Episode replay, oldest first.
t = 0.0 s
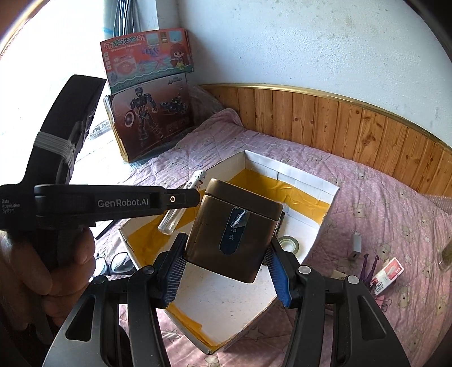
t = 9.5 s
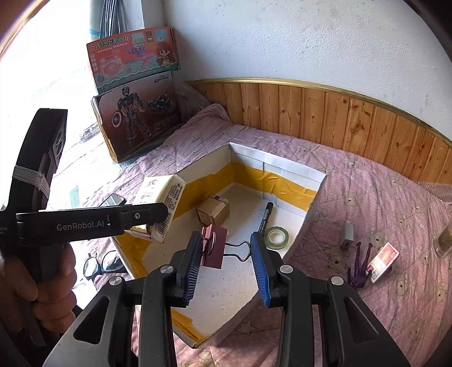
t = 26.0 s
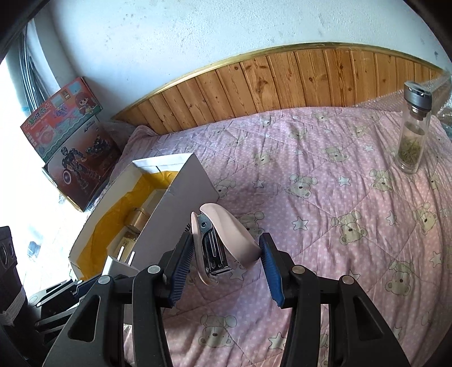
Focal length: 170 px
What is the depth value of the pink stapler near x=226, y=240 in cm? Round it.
I'd say 11 cm.

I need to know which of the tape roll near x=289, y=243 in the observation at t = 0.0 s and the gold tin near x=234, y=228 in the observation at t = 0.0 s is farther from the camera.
Probably the tape roll.

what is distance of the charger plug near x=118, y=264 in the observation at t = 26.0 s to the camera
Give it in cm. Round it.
It's 12 cm away.

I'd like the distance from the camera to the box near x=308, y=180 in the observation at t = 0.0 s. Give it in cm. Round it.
The box near x=308, y=180 in the observation at t = 0.0 s sits about 29 cm away.

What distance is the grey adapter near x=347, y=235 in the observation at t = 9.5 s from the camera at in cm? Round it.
Around 26 cm.

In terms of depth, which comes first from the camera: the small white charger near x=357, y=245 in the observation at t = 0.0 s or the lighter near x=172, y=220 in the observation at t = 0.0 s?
The closer one is the lighter.

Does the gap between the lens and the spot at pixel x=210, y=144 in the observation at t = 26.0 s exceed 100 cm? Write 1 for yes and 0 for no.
0

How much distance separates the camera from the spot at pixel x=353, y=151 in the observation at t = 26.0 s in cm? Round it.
Approximately 31 cm.

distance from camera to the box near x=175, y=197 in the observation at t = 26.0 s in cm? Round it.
Maybe 26 cm.

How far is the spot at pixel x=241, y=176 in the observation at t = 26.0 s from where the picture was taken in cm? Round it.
Roughly 39 cm from the viewpoint.

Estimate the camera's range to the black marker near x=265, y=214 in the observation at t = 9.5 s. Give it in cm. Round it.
I'd estimate 35 cm.

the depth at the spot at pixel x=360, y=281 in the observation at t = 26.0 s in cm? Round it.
Its depth is about 16 cm.

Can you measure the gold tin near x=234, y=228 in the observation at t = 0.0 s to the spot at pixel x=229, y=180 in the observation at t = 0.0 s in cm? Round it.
The distance is about 30 cm.

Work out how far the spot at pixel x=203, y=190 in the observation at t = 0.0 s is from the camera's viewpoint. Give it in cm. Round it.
Roughly 34 cm from the viewpoint.

